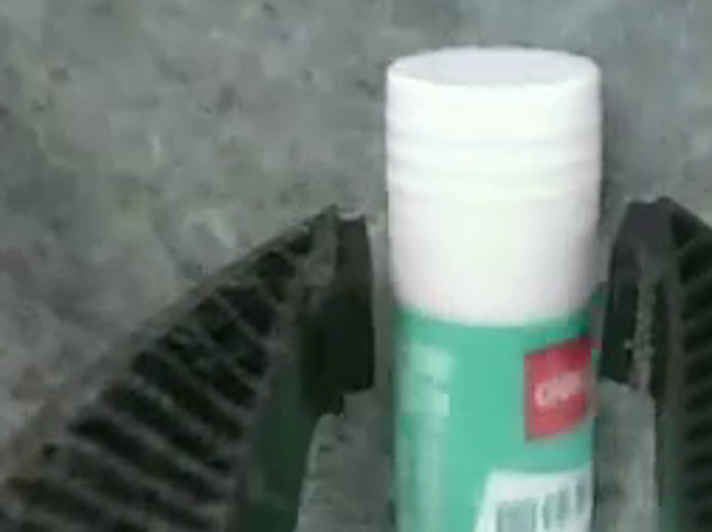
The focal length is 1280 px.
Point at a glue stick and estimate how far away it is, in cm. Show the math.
Position in the image: (493, 381)
Opposite edges: (395, 412), (595, 412)
Apparent span = 595 - 395 = 200 px
Actual span: about 1.9 cm
Depth = focal length * actual span / apparent span = 1280 * 1.9 / 200 = 12.2 cm
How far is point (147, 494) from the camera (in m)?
0.09
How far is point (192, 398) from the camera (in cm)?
10.4
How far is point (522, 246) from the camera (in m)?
0.12
